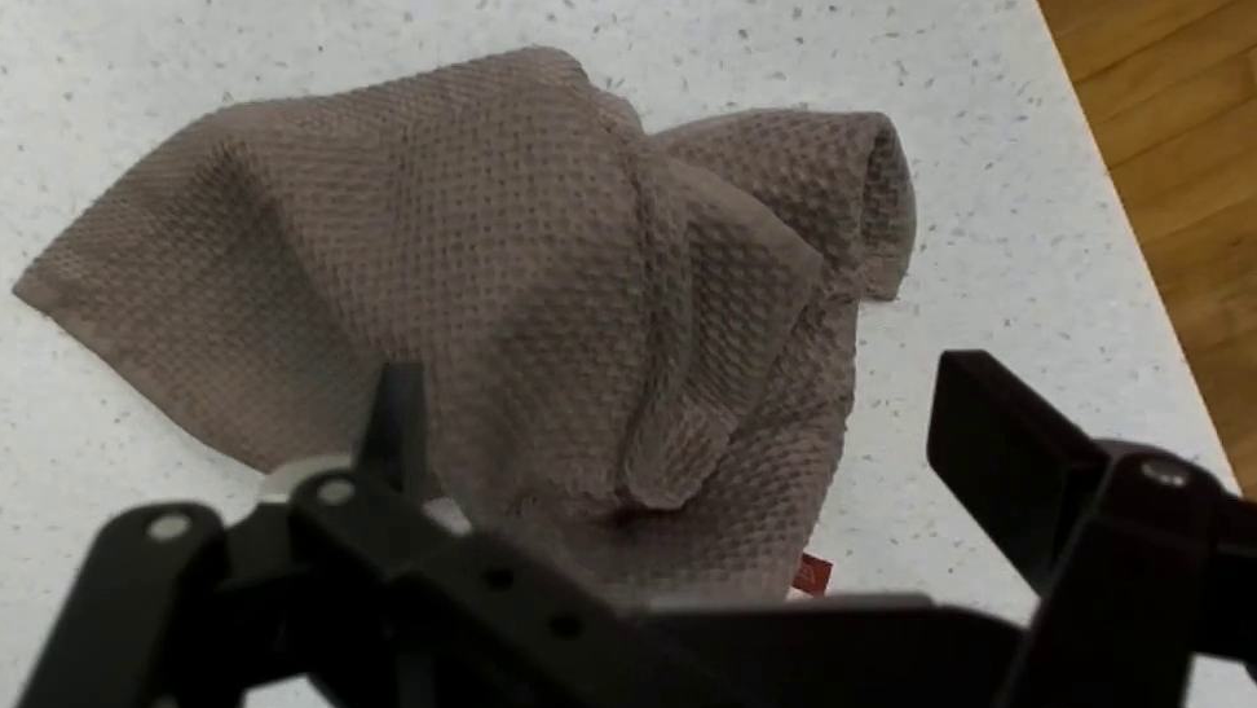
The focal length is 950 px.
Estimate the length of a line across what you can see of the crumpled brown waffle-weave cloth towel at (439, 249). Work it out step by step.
Physical span ~ 22.3 cm
Endpoints: (153, 149), (854, 394)
Span in pixels = sqrt((854 - 153)**2 + (394 - 149)**2) = 743 px
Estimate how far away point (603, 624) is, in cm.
8.7
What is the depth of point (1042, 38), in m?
0.27
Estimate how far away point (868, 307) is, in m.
0.30
